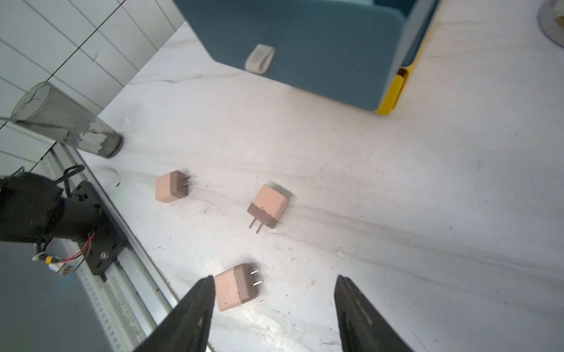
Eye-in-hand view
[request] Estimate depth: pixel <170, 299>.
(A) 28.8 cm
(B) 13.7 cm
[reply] A
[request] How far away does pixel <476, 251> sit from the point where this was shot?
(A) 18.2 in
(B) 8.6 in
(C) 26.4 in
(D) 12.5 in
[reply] B
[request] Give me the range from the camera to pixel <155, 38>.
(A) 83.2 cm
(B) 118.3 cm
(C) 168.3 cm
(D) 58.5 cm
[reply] D
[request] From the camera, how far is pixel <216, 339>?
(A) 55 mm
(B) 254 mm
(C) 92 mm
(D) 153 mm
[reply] B
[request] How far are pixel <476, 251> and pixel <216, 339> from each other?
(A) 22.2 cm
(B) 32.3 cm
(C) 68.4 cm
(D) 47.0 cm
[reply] B
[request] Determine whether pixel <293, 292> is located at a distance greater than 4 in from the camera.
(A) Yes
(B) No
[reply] A
